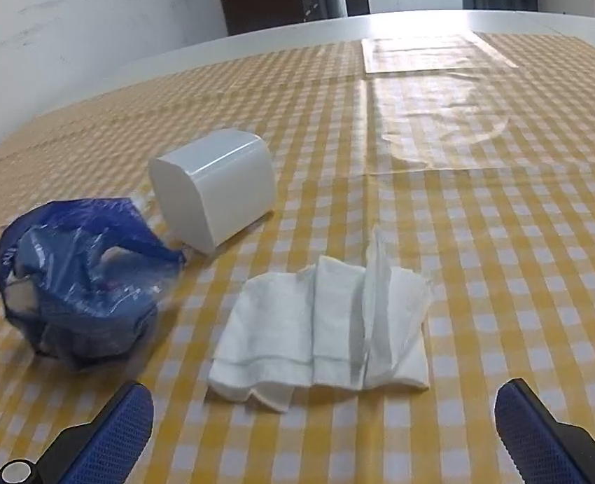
Prompt: The crumpled blue plastic bag at (82, 292): less than 3 inches from camera? True or false?
Response: false

Prompt: Is the white box at (215, 188) nearer the camera than the spot at (530, 163), or is it the reverse? Tell me briefly.
Response: The white box at (215, 188), by the look of it.

Prompt: Looking at this photo, is the spot at (436, 430) farther from the camera than the spot at (488, 7)? True or false?
Response: false

Prompt: Where along the depth axis is the spot at (414, 390), counting from the camera? Tell me briefly.
Response: Roughly 6.5 inches from the viewpoint.

Prompt: farther from camera: the spot at (508, 272) or the spot at (351, 227)? Answer in a sentence.
Response: It's the spot at (351, 227).

Prompt: Give me the range from the camera to the spot at (514, 225). Answer in a sentence.
Response: I'd say 9.2 inches.

Prompt: Find the real distance, not the image one, between the spot at (436, 430) and the white box at (215, 188). Answer in a sentence.
Response: That's roughly 6.8 inches.

Prompt: I need the actual distance from the crumpled blue plastic bag at (82, 292) to the spot at (514, 225), not the on-screen one. Tell me briefly.
Response: Looks like 9.3 inches.

